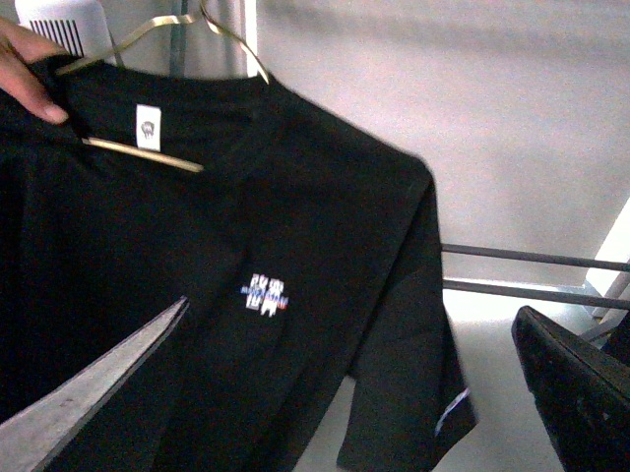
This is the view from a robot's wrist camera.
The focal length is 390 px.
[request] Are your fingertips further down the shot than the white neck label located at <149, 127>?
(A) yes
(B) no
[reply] A
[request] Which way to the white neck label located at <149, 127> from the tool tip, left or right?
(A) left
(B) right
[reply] A
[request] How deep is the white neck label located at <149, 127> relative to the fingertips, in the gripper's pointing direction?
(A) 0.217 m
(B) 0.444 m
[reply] A
